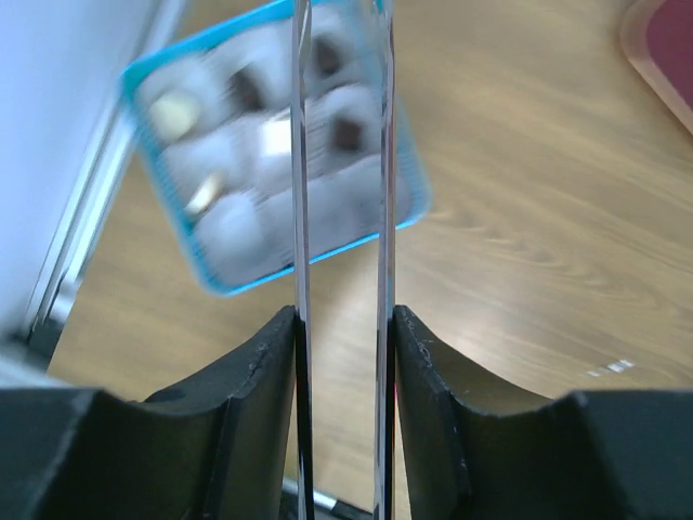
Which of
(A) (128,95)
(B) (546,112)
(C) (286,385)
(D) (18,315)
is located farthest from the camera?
(D) (18,315)

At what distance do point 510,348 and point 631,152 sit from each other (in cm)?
20.5

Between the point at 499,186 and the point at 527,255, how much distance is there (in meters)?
0.07

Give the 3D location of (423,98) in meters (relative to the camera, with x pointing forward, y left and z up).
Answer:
(0.362, -0.063, 0.142)

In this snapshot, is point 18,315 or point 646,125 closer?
point 646,125

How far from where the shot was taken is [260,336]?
0.11m

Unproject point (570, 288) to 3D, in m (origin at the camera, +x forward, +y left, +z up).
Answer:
(0.388, -0.203, -0.023)

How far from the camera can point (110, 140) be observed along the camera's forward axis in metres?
0.40

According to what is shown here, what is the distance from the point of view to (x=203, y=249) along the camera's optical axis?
0.35 metres

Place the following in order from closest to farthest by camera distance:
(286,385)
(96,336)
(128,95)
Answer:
(286,385)
(128,95)
(96,336)

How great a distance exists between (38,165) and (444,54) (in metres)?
0.36

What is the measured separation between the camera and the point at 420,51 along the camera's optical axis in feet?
1.17

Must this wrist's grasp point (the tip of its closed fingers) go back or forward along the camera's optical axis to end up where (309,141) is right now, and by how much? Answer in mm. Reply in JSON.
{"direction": "forward", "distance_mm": 197}

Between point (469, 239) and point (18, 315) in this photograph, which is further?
point (18, 315)

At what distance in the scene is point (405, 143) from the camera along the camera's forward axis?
0.36 m

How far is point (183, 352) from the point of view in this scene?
0.39m

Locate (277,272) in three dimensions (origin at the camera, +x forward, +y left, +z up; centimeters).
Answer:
(33.8, 5.8, -0.7)

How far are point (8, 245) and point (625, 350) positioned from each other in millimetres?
572

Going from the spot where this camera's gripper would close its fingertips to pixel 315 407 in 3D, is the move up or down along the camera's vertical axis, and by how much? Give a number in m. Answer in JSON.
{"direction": "down", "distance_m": 0.120}

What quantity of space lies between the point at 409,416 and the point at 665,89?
39.9 cm

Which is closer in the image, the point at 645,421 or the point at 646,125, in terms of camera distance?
the point at 645,421

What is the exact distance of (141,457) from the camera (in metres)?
0.04

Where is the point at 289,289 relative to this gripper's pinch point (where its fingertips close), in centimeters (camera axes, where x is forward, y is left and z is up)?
(23.7, 5.3, -0.6)

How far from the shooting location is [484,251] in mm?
382

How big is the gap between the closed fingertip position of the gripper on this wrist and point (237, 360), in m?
0.06

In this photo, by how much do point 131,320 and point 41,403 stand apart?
39.9cm

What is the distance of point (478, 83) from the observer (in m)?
0.36
